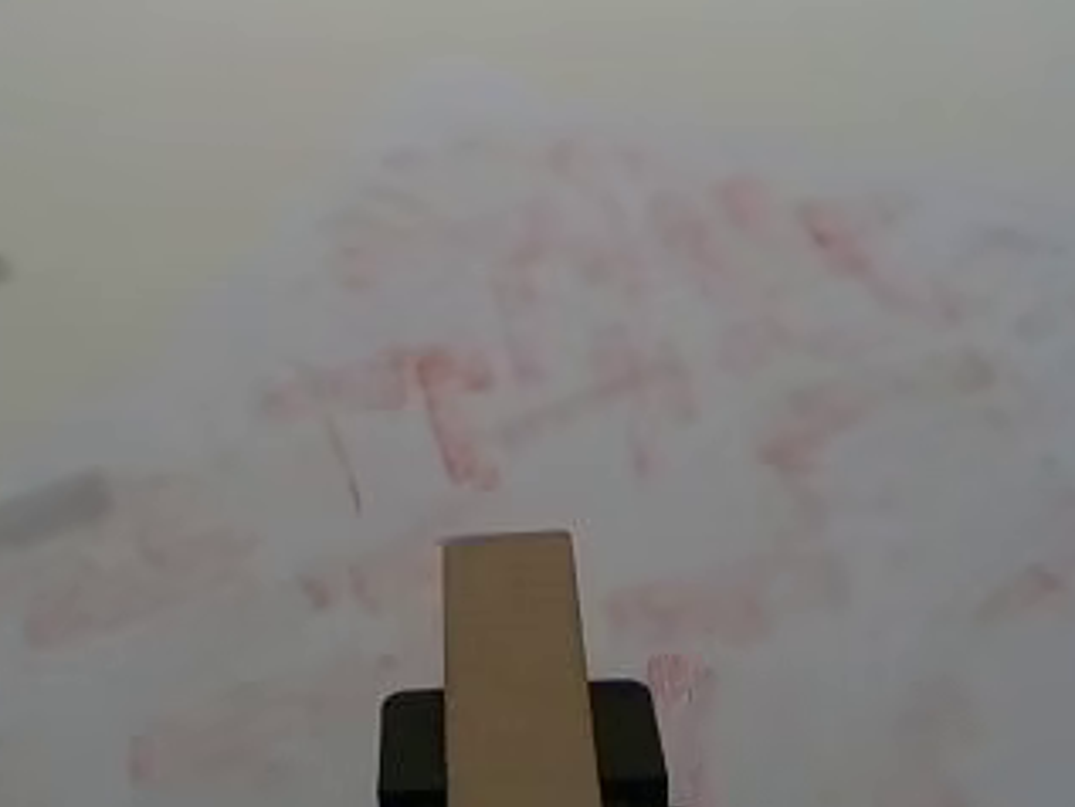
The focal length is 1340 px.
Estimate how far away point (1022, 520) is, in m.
0.24
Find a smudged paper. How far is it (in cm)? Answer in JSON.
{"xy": [551, 350], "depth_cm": 27.3}
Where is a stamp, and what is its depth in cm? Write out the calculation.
Pixel: (517, 706)
Edges: (446, 748), (595, 741)
Size in the image = √((595 − 446)² + (748 − 741)²) = 149 px
True size ≈ 1.8 cm
Depth = focal length × true size ÷ size in the image = 1340 × 1.8 ÷ 149 = 16.2 cm
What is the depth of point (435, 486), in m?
0.25
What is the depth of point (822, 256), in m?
0.29
